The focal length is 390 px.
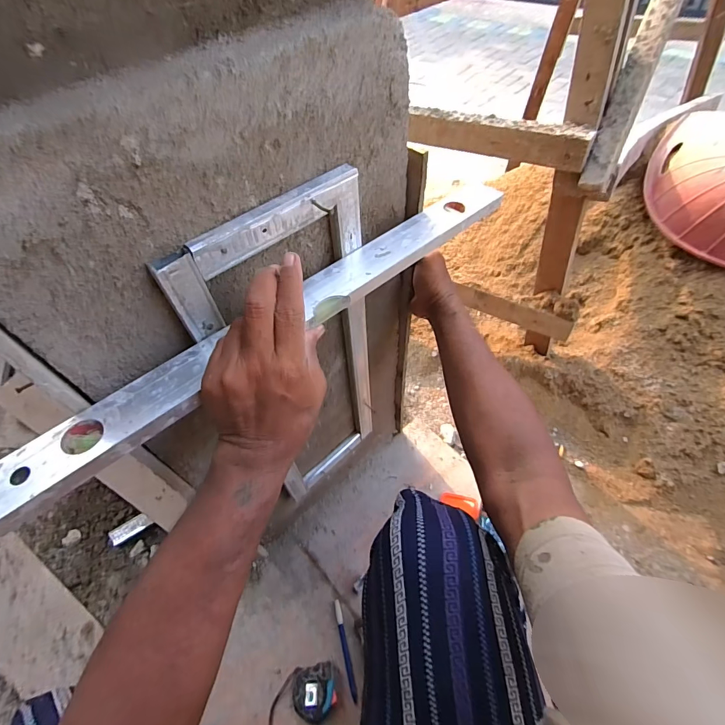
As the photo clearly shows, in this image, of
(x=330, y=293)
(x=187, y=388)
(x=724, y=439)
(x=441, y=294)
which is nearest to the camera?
(x=187, y=388)

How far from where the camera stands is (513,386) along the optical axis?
1.504ft

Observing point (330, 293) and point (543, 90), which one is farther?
point (543, 90)

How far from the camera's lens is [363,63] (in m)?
0.327

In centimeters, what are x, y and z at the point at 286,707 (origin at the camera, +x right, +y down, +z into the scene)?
(-13.0, 58.2, 65.1)

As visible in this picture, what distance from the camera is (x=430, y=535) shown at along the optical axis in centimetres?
39.7

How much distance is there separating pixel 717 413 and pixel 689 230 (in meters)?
0.401

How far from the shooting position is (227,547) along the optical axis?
296 millimetres

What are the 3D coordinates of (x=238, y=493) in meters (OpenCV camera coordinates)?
(-0.098, 0.103, 0.304)

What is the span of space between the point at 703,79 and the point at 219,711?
7.109 ft

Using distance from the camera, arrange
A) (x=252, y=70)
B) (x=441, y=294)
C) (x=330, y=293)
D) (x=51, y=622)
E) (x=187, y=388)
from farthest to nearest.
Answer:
(x=51, y=622) > (x=441, y=294) > (x=330, y=293) > (x=187, y=388) > (x=252, y=70)

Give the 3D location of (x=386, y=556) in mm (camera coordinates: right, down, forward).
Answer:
(25, 204, 408)

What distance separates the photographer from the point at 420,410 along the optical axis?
1.028m

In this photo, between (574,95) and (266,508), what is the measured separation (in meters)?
0.728

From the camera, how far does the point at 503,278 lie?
108.7cm

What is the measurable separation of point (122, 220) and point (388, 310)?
384 millimetres

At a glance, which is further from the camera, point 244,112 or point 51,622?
point 51,622

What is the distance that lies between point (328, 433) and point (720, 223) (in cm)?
91.8

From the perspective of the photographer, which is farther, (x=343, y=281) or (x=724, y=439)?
(x=724, y=439)

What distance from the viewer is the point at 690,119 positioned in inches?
37.65

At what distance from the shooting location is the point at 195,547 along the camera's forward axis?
293 millimetres

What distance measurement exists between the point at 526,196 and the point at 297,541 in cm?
108.6

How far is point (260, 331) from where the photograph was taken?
0.947 ft
